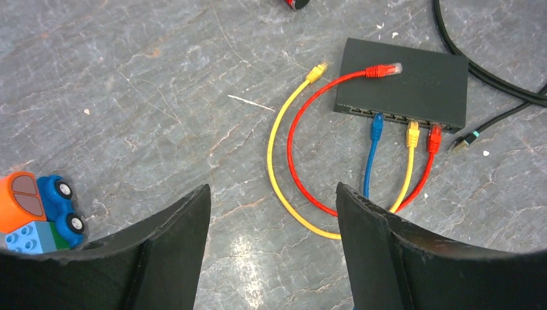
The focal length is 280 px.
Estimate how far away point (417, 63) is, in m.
0.361
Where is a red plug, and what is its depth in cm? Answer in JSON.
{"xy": [433, 140], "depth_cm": 34.2}
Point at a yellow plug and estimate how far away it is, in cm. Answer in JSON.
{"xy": [316, 73], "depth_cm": 37.5}
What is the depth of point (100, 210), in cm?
35.1
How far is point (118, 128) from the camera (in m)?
0.380
